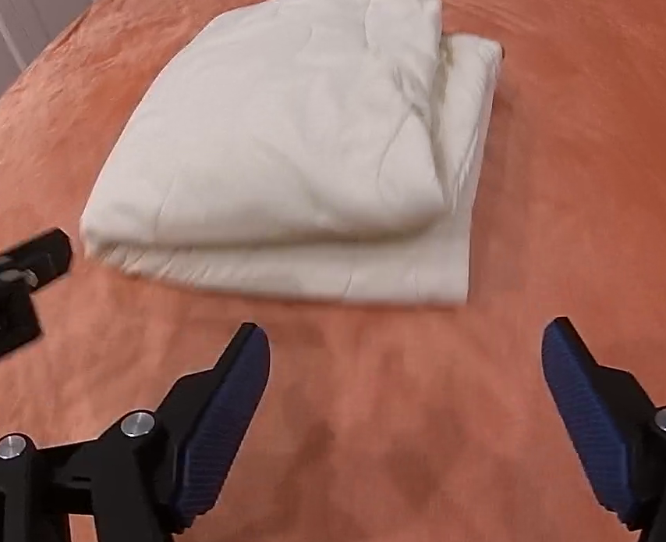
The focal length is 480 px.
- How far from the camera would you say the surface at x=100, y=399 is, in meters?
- 0.281m
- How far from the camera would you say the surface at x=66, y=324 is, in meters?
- 0.320m
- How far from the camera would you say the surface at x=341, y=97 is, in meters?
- 0.231m
